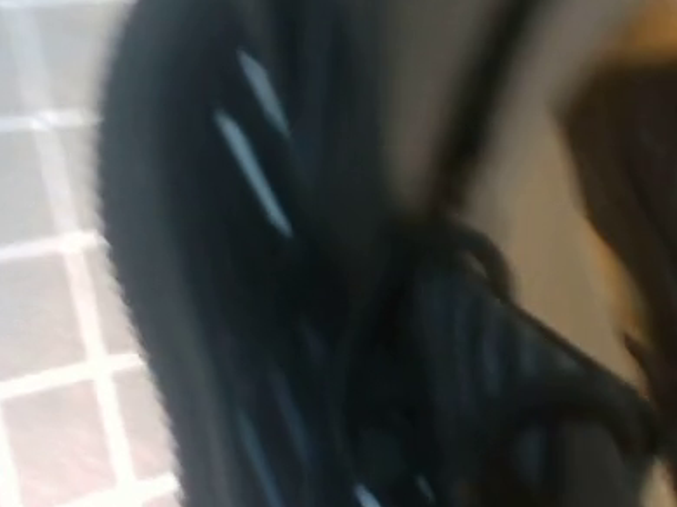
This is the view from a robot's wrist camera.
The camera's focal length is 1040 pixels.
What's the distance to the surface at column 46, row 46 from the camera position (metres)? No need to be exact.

0.40m

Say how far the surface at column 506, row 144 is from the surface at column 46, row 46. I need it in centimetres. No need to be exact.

28cm

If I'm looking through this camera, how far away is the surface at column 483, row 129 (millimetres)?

160mm

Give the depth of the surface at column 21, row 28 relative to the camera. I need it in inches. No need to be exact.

16in

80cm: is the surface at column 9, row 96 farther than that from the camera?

No

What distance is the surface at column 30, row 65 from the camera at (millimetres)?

398mm

